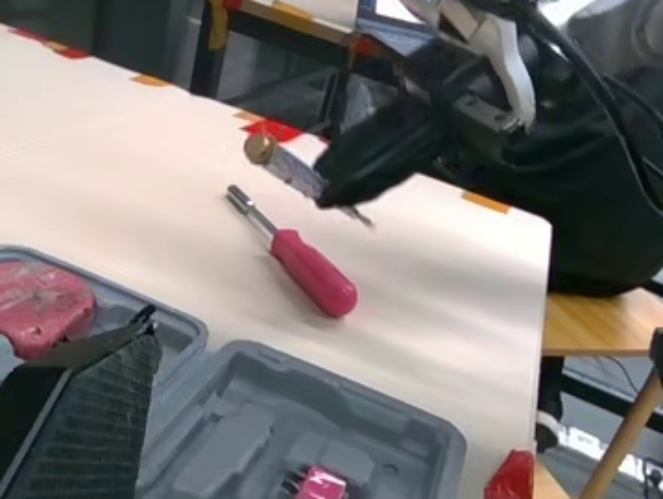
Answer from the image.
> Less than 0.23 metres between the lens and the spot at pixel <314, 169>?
no
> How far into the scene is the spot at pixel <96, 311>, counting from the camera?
34.5 centimetres
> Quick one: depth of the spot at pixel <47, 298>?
32.9 centimetres
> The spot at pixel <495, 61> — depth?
33.4 centimetres
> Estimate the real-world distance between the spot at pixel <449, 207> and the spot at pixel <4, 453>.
60.7 centimetres
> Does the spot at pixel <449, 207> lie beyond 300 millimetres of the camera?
yes
